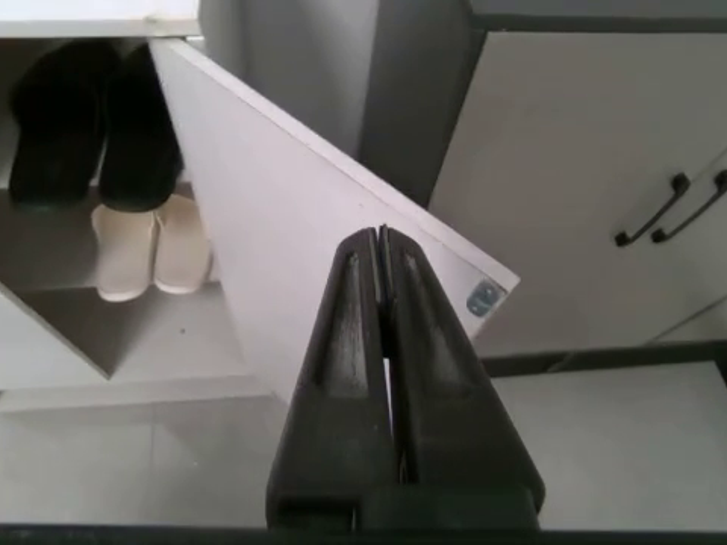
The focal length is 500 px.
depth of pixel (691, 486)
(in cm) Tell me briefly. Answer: Approximately 109 cm.
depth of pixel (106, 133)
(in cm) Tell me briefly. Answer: Approximately 55 cm.
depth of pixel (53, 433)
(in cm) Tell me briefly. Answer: Approximately 99 cm.
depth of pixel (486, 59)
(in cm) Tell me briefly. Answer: Approximately 37 cm.
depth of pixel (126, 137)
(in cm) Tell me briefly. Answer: Approximately 54 cm.
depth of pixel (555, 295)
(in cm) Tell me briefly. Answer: Approximately 76 cm.
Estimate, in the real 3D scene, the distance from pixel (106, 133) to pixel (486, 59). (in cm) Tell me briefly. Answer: Roughly 42 cm.
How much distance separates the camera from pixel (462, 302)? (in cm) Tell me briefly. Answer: 27 cm from the camera.
